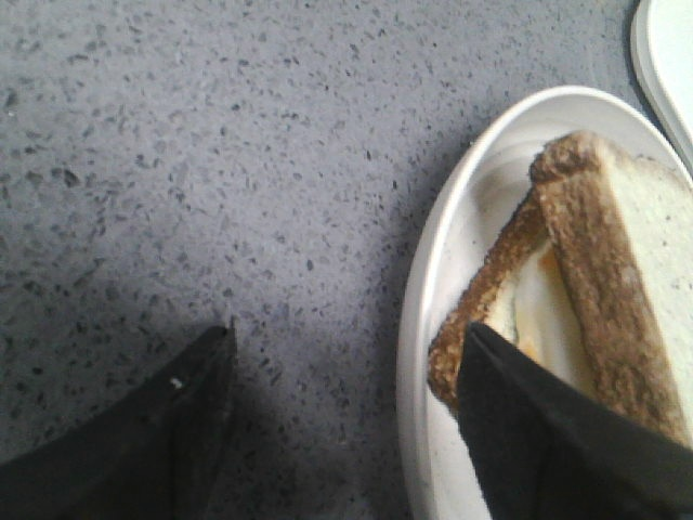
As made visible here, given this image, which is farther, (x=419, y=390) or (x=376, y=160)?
(x=376, y=160)

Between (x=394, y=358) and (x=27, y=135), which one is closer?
(x=27, y=135)

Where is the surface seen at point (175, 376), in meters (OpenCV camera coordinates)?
(-0.029, 0.024, 0.090)

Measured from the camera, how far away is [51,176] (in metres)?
0.110

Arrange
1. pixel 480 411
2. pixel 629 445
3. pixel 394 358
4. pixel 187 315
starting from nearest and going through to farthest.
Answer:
pixel 629 445 → pixel 480 411 → pixel 187 315 → pixel 394 358

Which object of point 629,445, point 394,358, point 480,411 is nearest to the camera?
point 629,445

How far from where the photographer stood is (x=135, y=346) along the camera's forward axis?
0.379 feet

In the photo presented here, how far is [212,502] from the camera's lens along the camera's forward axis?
122 mm

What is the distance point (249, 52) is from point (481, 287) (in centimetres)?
9.7

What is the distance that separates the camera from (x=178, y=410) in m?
0.081

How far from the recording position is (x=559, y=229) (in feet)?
0.477

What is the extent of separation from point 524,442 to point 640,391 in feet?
0.208

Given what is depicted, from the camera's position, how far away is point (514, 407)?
3.44 inches

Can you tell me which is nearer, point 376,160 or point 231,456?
point 231,456

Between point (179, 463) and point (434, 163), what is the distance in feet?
0.409

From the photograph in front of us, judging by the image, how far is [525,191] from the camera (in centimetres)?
19.9

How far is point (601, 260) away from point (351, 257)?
6.6 cm

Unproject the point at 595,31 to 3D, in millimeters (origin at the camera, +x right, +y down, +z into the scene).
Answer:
(116, -96, 252)

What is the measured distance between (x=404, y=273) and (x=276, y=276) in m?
0.045

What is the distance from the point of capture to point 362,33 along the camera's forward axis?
0.539 ft

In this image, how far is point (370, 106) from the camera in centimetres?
16.3

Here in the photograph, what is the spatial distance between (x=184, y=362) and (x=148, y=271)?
0.104 ft

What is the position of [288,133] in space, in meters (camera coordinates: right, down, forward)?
(-0.016, -0.028, 0.145)
